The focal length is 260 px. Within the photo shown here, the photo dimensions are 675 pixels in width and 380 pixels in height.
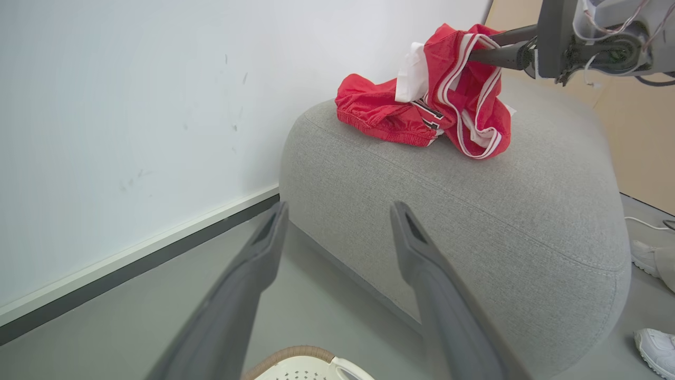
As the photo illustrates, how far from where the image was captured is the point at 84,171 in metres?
0.344

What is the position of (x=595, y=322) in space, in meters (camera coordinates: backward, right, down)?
(-0.267, 0.285, 0.136)

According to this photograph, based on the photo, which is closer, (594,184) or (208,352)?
(208,352)

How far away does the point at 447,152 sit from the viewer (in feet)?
1.172

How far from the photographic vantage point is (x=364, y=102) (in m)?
0.372

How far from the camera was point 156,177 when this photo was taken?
0.428m

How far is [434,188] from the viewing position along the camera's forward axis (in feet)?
1.089

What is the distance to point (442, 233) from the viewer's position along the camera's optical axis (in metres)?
0.325

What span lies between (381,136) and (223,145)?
0.318 meters

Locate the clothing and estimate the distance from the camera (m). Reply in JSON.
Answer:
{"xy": [421, 111], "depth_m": 0.345}

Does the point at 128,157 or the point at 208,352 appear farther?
the point at 128,157

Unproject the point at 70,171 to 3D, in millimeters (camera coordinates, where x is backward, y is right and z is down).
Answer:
(-333, -378, -42)

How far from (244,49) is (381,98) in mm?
268

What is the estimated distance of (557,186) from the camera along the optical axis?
32.6 cm

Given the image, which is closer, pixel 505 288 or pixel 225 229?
pixel 505 288

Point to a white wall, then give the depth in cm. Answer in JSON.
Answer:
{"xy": [132, 106], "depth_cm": 35.4}

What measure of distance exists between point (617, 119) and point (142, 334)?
1.805 m

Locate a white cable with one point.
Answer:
[640, 224]

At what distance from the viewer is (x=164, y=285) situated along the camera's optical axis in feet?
1.554

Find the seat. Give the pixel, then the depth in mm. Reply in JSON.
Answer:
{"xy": [447, 210], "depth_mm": 322}
